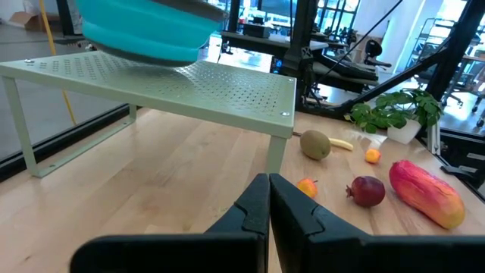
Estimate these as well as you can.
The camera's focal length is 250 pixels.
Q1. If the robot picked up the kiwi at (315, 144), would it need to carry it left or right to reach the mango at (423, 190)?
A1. right

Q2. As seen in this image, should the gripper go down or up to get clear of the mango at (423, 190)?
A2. up

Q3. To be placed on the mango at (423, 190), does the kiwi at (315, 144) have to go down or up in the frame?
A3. down

